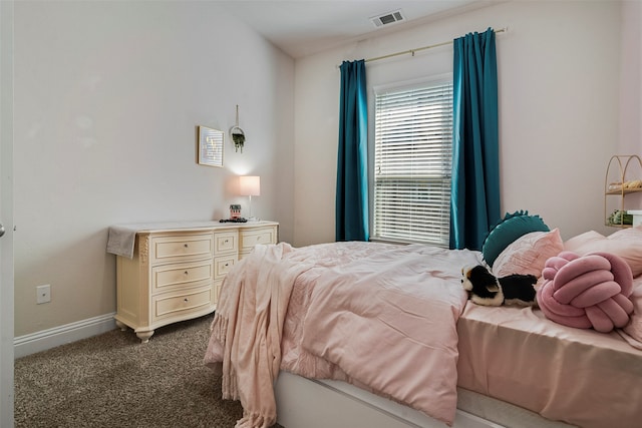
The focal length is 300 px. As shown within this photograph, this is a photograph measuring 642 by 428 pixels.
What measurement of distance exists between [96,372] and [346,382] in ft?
5.21

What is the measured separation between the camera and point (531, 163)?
2.86m

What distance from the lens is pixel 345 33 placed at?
12.0ft

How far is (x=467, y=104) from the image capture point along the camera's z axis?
10.1ft

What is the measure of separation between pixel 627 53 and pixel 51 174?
4.41 metres

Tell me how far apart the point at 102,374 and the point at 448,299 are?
1988 millimetres

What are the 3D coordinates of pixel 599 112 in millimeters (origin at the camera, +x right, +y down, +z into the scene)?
(2413, -878, 2578)

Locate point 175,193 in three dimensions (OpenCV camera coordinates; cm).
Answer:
(-139, -19, 284)

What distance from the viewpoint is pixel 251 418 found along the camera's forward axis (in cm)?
132

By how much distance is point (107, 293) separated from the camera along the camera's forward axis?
7.88 ft

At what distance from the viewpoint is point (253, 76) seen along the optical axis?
12.0ft

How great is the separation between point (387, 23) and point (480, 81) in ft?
4.21

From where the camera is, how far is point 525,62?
2865 millimetres

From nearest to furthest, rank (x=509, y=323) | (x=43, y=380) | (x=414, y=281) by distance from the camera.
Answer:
(x=509, y=323) → (x=414, y=281) → (x=43, y=380)

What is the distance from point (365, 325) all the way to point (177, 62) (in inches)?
116

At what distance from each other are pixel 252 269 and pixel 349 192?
2343 millimetres

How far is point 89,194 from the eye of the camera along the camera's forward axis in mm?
2271

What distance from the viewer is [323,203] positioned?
411 cm

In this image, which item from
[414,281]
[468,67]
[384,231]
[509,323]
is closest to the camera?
[509,323]

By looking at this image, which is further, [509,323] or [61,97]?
[61,97]

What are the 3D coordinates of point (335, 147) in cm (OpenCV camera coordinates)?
(19, -89, 399)

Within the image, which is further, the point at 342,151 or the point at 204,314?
the point at 342,151
